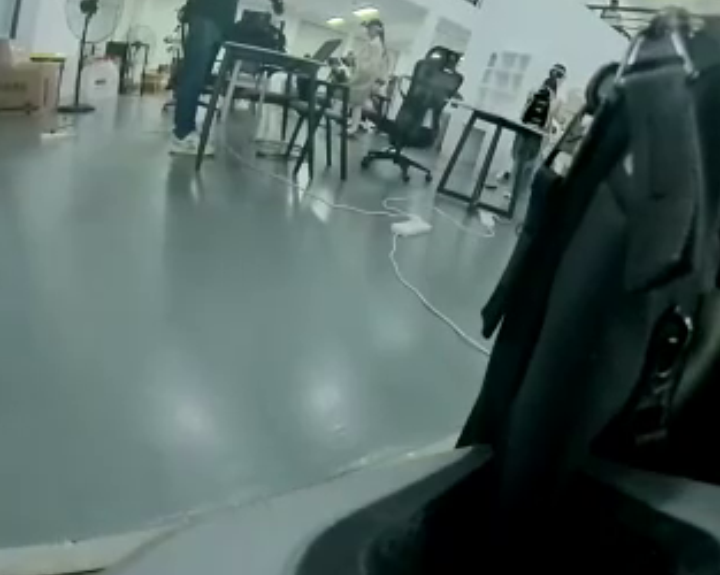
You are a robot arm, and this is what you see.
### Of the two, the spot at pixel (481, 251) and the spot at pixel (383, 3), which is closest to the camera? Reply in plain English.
Depth-wise, of the spot at pixel (481, 251) and the spot at pixel (383, 3), the nearer is the spot at pixel (481, 251).

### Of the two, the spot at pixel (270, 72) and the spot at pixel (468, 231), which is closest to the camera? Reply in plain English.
Depth-wise, of the spot at pixel (270, 72) and the spot at pixel (468, 231), the nearer is the spot at pixel (468, 231).

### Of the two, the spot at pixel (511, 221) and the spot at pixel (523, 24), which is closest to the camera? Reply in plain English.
Depth-wise, of the spot at pixel (511, 221) and the spot at pixel (523, 24), the nearer is the spot at pixel (511, 221).

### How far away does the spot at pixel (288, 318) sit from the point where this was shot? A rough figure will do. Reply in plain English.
By my estimate, the spot at pixel (288, 318) is 1.1 meters from the camera.

